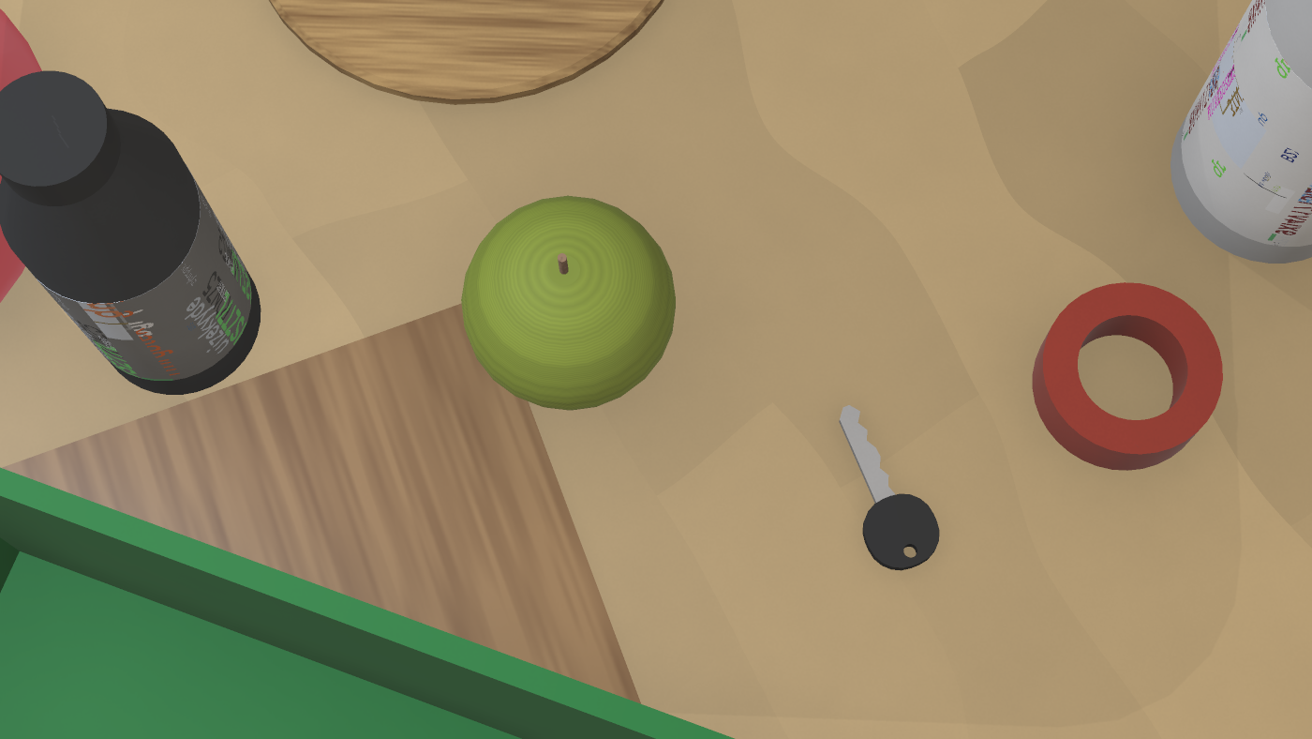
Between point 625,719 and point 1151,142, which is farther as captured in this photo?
point 1151,142

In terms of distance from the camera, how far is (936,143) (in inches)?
25.65

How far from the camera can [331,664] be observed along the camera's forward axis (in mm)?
593

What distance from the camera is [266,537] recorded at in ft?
2.021

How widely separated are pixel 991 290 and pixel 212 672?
0.258 metres

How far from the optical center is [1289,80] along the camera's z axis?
0.542 meters

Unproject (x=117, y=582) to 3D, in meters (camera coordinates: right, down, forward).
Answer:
(-0.153, 0.061, 0.595)

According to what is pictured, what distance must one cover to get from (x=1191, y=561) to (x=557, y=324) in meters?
0.199

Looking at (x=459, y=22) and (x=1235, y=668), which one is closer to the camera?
(x=1235, y=668)

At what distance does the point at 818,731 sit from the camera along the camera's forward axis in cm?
59.9

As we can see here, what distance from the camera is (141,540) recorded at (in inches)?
19.43

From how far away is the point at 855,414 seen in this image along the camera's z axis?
0.623 metres

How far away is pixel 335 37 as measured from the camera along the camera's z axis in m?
0.655

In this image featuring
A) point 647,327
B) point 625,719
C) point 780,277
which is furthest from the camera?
point 780,277

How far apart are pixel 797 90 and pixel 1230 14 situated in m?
0.140

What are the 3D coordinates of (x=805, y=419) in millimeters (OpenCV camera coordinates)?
(45, 15, 626)

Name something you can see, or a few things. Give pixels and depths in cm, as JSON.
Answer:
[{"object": "bottle", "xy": [122, 236], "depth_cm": 52.6}, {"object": "key", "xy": [889, 508], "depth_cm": 61.4}]

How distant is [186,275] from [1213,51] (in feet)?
1.069
